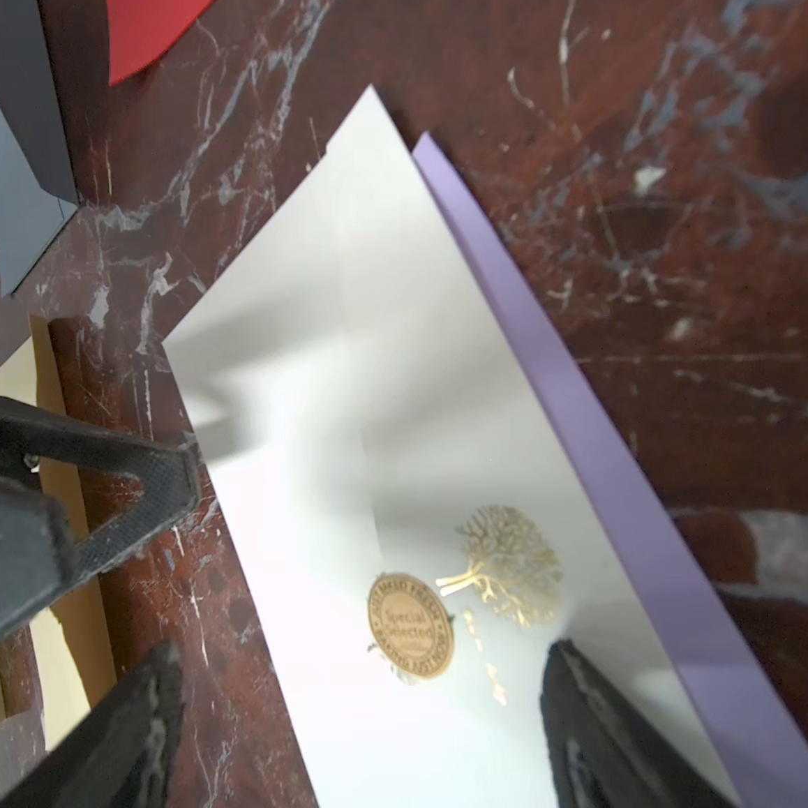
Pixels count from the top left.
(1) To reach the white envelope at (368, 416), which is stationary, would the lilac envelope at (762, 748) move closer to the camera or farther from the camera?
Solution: Farther
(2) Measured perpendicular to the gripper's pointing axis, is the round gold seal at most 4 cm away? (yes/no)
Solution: Yes
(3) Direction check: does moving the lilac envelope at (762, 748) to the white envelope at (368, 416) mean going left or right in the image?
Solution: Left
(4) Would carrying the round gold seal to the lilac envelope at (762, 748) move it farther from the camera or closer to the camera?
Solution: Closer
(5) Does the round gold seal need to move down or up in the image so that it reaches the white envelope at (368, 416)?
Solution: Up
